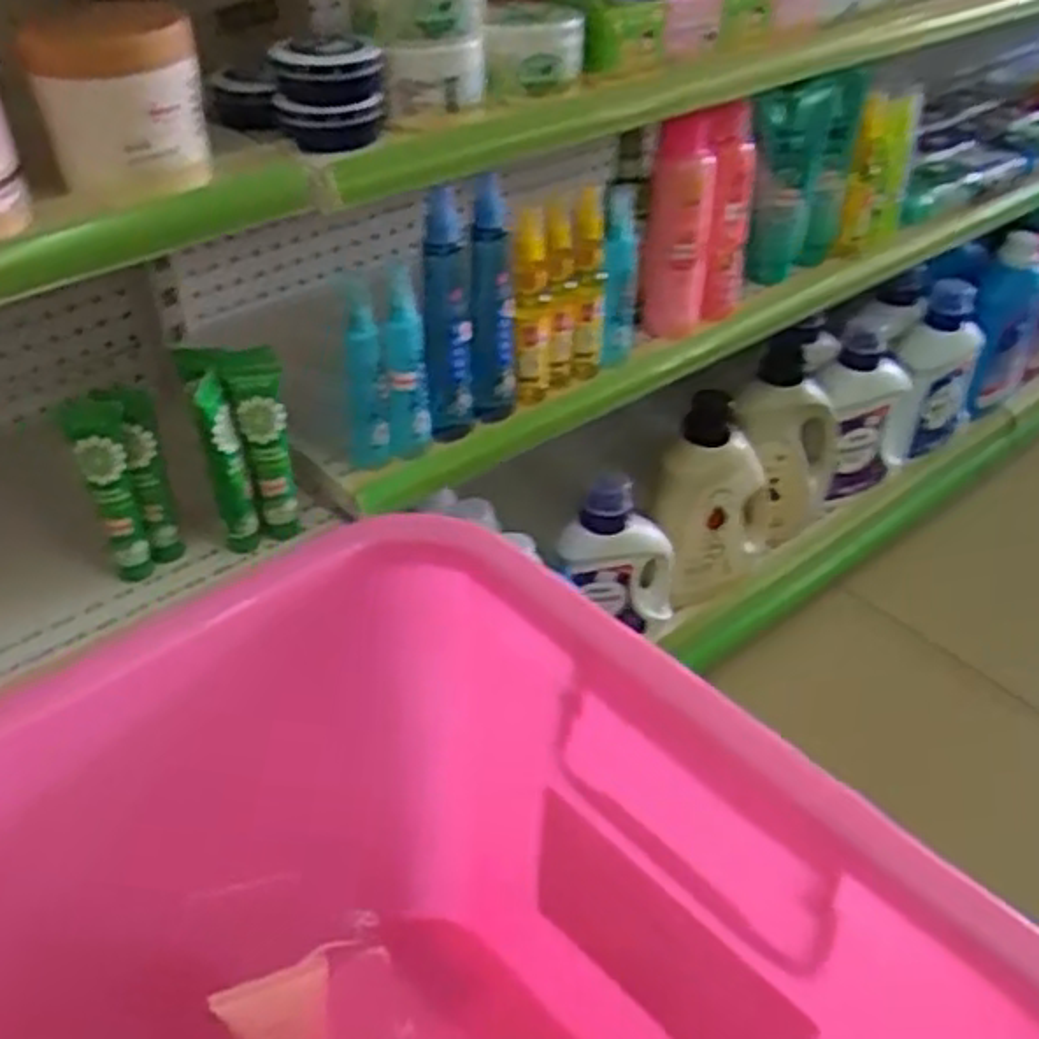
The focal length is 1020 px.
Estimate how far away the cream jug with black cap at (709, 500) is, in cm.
126.8
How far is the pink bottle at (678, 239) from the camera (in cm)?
101.8
